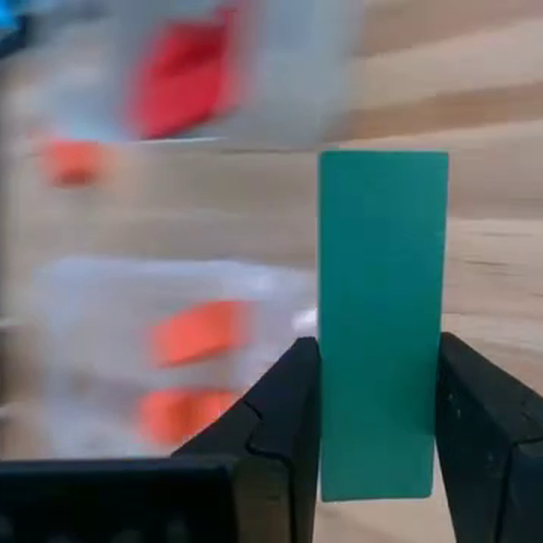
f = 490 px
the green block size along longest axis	69 millimetres
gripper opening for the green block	23 millimetres
